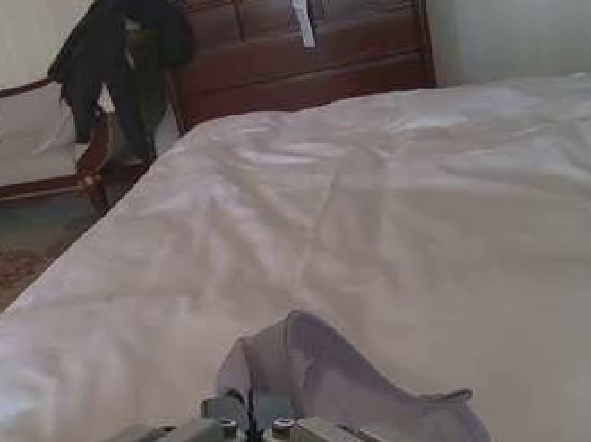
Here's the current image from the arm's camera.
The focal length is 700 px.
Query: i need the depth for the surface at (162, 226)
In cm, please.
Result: Looks like 108.1 centimeters.
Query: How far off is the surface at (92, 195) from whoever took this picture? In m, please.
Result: Its depth is about 3.198 meters.
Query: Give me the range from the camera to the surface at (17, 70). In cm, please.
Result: Its depth is about 380.8 centimeters.
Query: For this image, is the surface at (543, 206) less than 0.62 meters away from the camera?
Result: No.
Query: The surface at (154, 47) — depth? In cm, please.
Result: About 308.3 centimeters.
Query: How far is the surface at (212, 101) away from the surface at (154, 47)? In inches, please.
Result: Roughly 14.0 inches.
